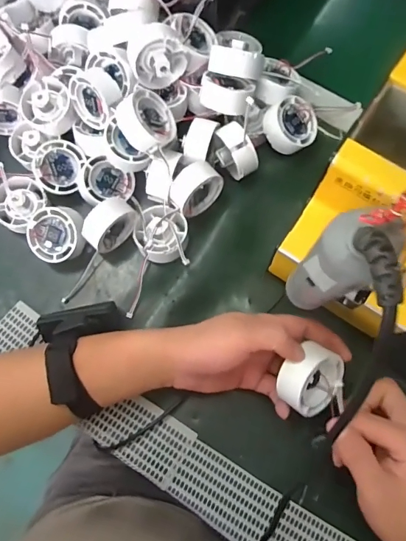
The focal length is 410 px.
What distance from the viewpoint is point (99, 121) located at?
1.389 feet

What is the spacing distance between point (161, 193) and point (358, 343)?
248 mm

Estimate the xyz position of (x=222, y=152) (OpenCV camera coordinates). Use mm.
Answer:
(20, -121, 423)

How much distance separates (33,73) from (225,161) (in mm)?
230

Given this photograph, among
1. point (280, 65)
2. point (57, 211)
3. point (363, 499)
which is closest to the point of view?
point (363, 499)

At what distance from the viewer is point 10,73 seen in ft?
1.418

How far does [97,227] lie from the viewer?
0.391 meters

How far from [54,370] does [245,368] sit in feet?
0.528

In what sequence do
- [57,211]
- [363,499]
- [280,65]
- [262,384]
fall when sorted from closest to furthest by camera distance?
1. [363,499]
2. [262,384]
3. [57,211]
4. [280,65]

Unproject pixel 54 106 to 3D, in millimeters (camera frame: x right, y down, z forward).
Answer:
(-155, -172, 434)

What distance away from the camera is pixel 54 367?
0.336 meters

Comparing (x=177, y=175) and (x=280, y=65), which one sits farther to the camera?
(x=280, y=65)

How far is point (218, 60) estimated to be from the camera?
1.364ft

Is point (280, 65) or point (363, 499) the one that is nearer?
point (363, 499)

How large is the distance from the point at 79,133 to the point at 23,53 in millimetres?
104

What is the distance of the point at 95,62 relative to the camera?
16.70 inches

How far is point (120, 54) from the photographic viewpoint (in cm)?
41.0

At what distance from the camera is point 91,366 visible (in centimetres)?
33.0

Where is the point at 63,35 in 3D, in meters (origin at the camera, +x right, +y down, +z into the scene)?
(-0.152, -0.255, 0.450)

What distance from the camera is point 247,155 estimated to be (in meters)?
0.409

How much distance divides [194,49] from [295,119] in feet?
0.412

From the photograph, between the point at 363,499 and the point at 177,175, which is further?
the point at 177,175

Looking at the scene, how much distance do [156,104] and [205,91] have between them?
0.185 feet
